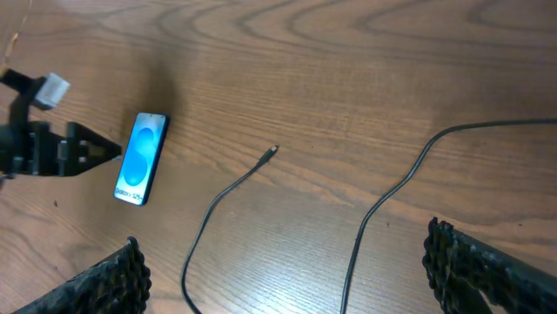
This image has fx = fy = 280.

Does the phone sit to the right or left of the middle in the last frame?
left
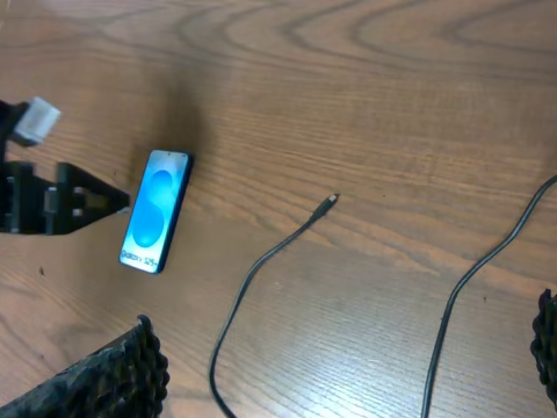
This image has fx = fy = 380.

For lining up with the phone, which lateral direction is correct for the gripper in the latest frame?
left
